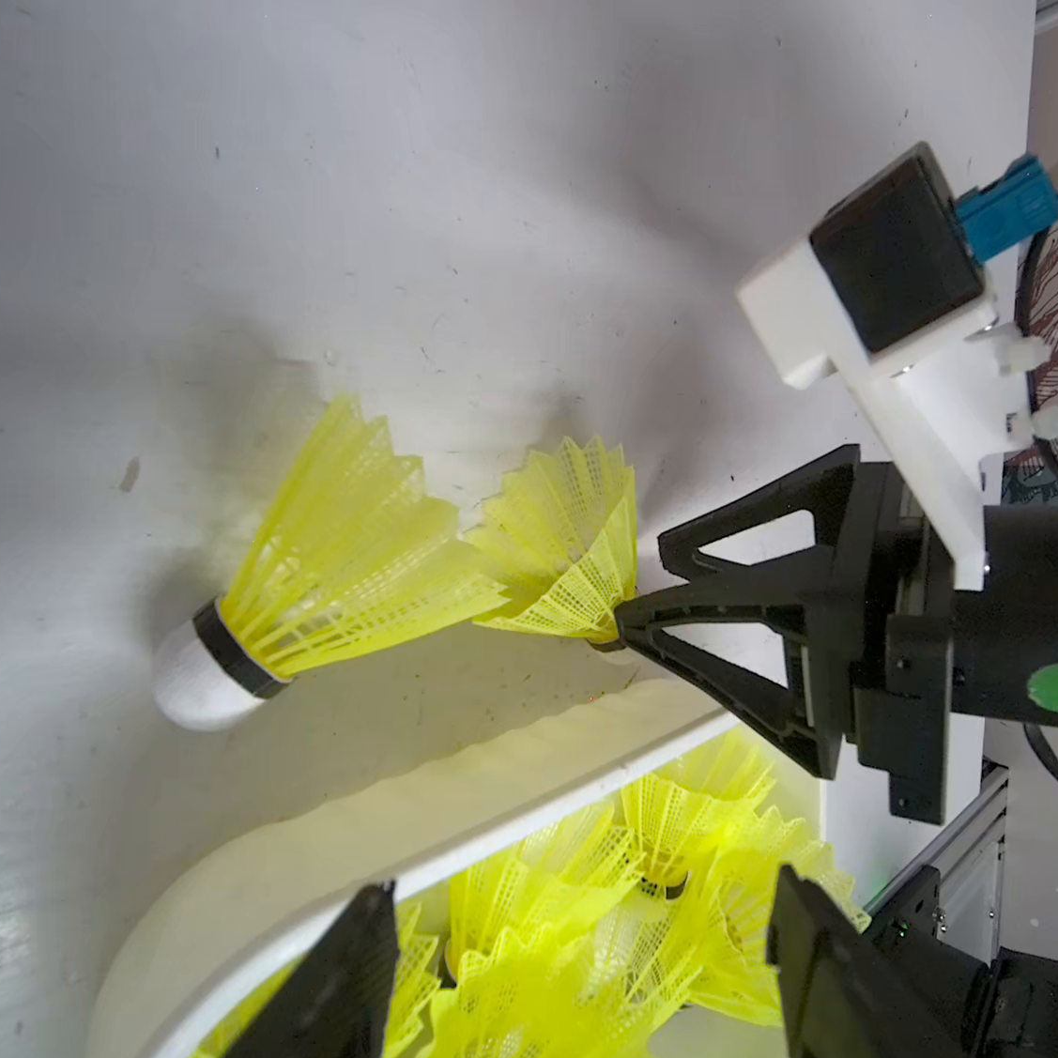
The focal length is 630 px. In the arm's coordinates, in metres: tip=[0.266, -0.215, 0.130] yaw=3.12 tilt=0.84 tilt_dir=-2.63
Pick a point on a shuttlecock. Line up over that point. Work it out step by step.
Shuttlecock: pixel (360, 573)
Spot straight below the gripper: (313, 719)
Error right in the picture ≈ -0.002 m
Error up in the picture ≈ 0.042 m
Picture right, in the arm's axes = (cos(yaw), sin(yaw)) = (cos(3.12), sin(3.12)) = (-1.000, 0.022)
Picture up, in the arm's axes = (-sin(yaw), cos(yaw)) = (-0.022, -1.000)
Move = error right × picture right + error up × picture up = -0.002 × (-1.000, 0.022) + 0.042 × (-0.022, -1.000) = (0.001, -0.042) m
Target = tip + move = (0.266, -0.215) + (0.001, -0.042) = (0.267, -0.257) m
Distance to move = √(0.001² + (-0.042)²) = 0.042 m
Already lined up (within 0.02 m)? 0.042 ≥ 0.02, so no
